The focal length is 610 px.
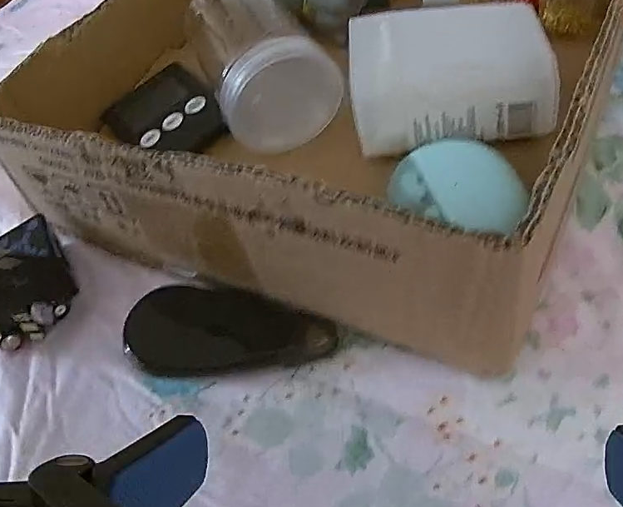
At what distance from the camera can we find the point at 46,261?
0.221 meters

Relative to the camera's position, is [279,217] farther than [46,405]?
No

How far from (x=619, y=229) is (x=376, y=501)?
0.491 ft

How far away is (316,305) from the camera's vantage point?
223 millimetres

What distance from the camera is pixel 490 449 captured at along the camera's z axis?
194 millimetres

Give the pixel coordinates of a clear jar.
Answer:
(266,78)

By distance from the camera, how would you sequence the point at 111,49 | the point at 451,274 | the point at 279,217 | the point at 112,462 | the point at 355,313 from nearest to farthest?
1. the point at 112,462
2. the point at 451,274
3. the point at 279,217
4. the point at 355,313
5. the point at 111,49

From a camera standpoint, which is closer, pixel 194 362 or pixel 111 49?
pixel 194 362

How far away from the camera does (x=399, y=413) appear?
210mm

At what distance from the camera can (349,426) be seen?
8.33 inches

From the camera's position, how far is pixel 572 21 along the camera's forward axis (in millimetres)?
288

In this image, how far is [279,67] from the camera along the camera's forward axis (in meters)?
0.246

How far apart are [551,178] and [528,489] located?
101 mm

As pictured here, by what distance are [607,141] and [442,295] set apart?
152mm

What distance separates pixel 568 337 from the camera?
21.3 cm

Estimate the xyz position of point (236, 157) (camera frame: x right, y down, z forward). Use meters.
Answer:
(-0.036, -0.045, 0.288)

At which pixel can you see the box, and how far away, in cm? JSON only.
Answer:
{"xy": [295, 226], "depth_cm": 18.8}

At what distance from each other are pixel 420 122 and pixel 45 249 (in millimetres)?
170

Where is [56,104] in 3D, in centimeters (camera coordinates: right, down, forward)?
(-13.3, -7.6, 29.4)
